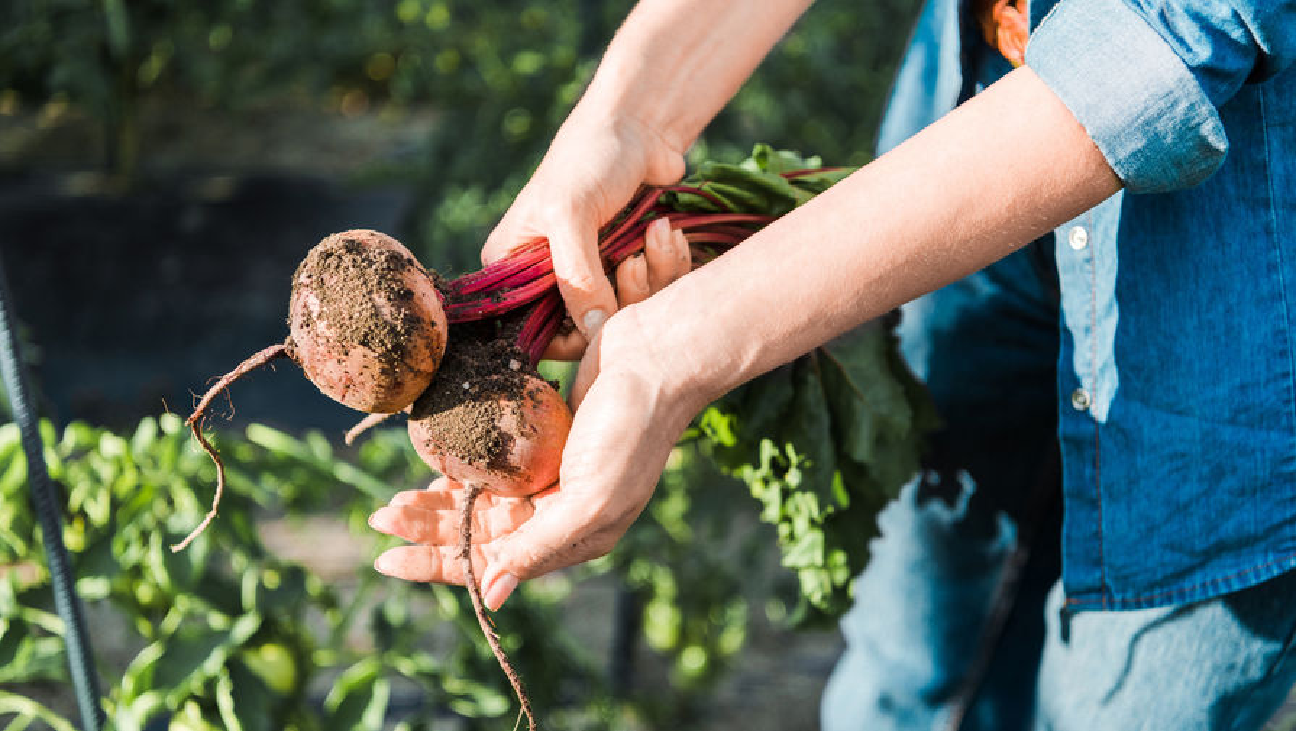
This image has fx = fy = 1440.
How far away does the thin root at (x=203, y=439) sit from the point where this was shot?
Along the camera's viewing axis, the thin root at (x=203, y=439) is 69.2 cm out.
